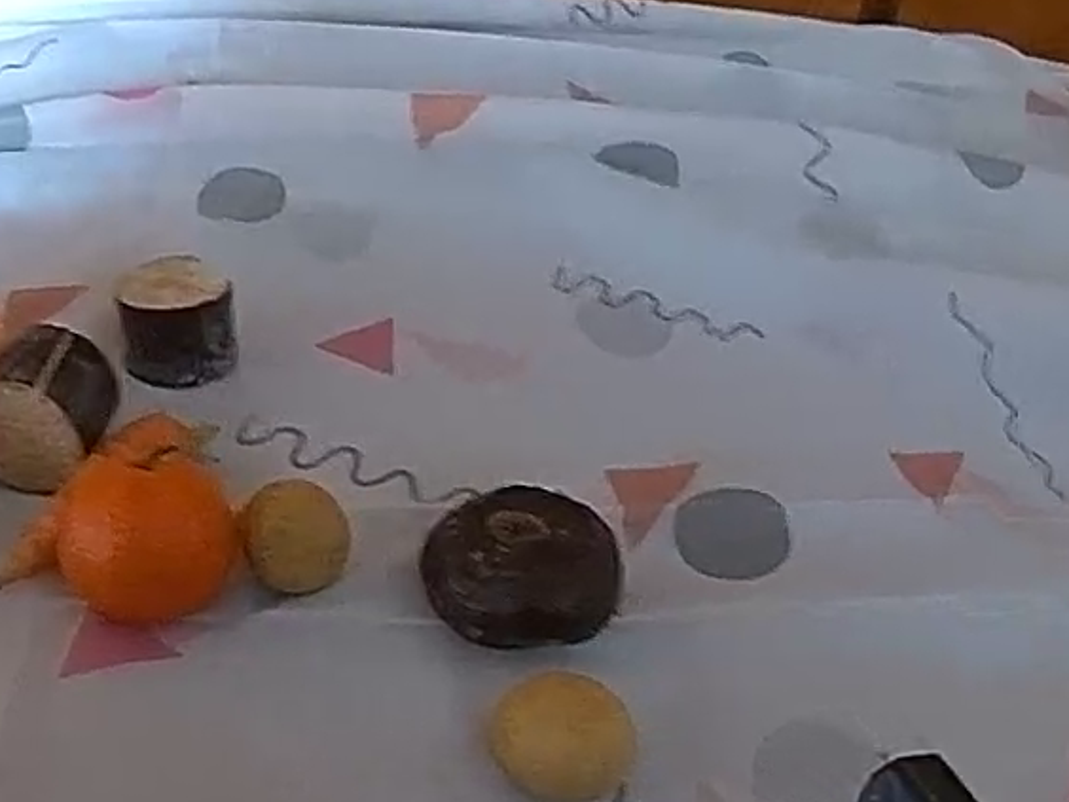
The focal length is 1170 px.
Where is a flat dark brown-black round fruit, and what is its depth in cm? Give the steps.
Location: (524, 569)
Opposite edges: (420, 575), (623, 560)
Size in pixels = sqrt((623 - 420)**2 + (575 - 560)**2) = 204 px
Physical size ~ 4.4 cm
Distance = focal length * physical size / size in pixels = 1170 * 4.4 / 204 = 25.2 cm
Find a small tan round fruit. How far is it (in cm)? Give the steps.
Location: (292, 533)
Opposite edges: (282, 478), (311, 594)
Size in pixels = sqrt((311 - 282)**2 + (594 - 478)**2) = 120 px
Physical size ~ 2.7 cm
Distance = focal length * physical size / size in pixels = 1170 * 2.7 / 120 = 26.3 cm
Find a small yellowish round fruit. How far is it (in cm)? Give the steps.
Location: (558, 736)
Opposite edges: (484, 737), (635, 737)
Size in pixels = 635 - 484 = 151 px
Physical size ~ 3.0 cm
Distance = focal length * physical size / size in pixels = 1170 * 3.0 / 151 = 23.2 cm
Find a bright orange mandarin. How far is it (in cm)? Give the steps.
Location: (144, 541)
Opposite edges: (56, 540), (238, 534)
Size in pixels = sqrt((238 - 56)**2 + (540 - 534)**2) = 182 px
Physical size ~ 4.0 cm
Distance = focal length * physical size / size in pixels = 1170 * 4.0 / 182 = 25.7 cm
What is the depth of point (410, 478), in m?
0.297
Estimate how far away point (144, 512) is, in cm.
24.4
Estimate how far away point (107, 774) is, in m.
0.224
